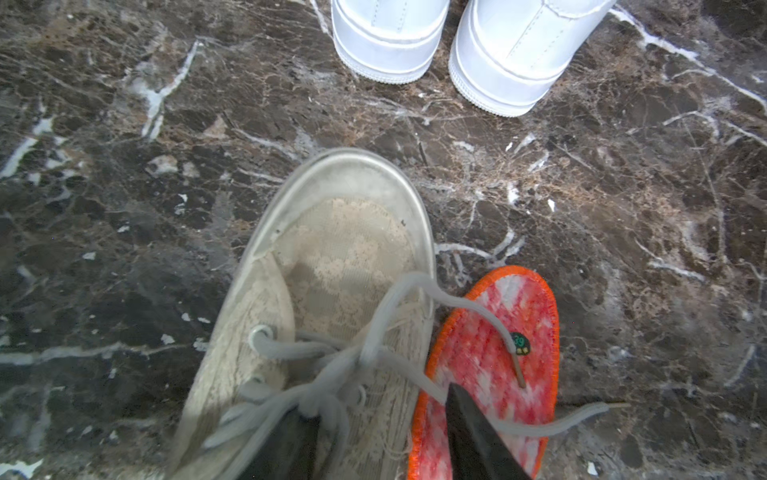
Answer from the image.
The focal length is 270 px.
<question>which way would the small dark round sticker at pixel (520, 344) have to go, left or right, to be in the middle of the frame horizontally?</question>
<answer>left</answer>
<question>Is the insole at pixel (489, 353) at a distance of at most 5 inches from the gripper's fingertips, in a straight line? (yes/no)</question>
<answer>yes</answer>
